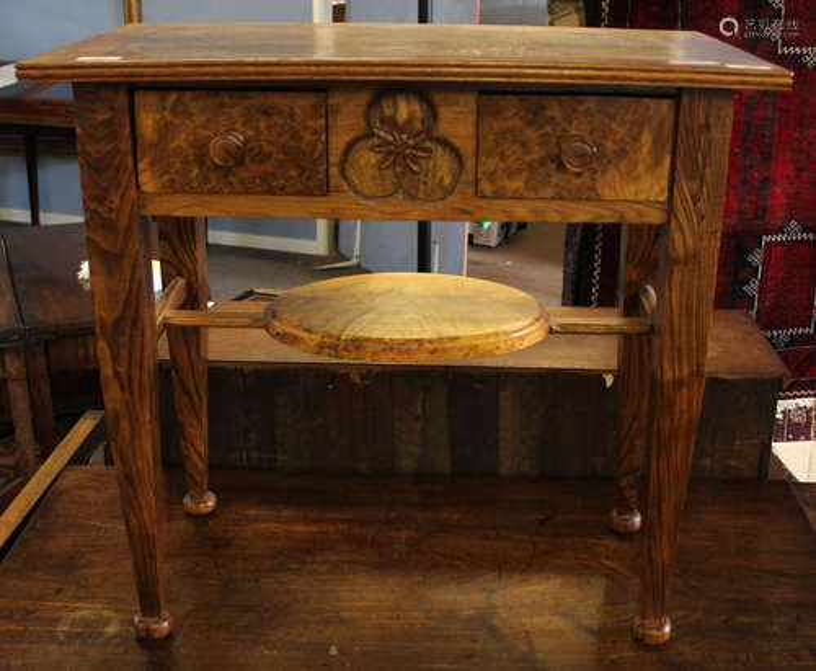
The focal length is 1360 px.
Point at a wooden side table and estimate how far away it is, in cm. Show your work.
Location: (403, 168)
Edge pixels: (84, 195), (717, 208)
Size in the image = sqrt((717 - 84)^2 + (208 - 195)^2) = 633 px
True size ≈ 71.9 cm
Depth = focal length * true size / size in the image = 1360 * 71.9 / 633 = 154.5 cm
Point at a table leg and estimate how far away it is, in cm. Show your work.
Location: (682, 340)
Edge pixels: (653, 644), (712, 90)
Size in the image = sqrt((712 - 653)^2 + (644 - 90)^2) = 557 px
True size ≈ 65.3 cm
Depth = focal length * true size / size in the image = 1360 * 65.3 / 557 = 159.4 cm
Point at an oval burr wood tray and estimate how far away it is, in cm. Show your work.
Location: (405, 319)
Edge pixels: (271, 315), (545, 319)
Size in the image = sqrt((545 - 271)^2 + (319 - 315)^2) = 274 px
True size ≈ 34.6 cm
Depth = focal length * true size / size in the image = 1360 * 34.6 / 274 = 171.7 cm
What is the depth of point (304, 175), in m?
1.547
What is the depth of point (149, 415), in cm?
163.9
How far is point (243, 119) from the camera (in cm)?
153.5
